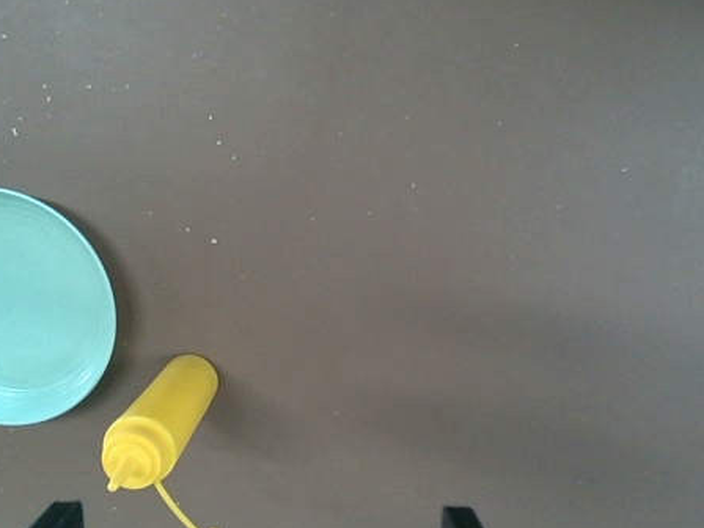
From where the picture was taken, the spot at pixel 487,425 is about 0.511 m away.
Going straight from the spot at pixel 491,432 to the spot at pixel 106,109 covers 0.406 m.
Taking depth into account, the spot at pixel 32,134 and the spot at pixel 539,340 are 0.437 m apart.
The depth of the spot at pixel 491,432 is 0.512 m.
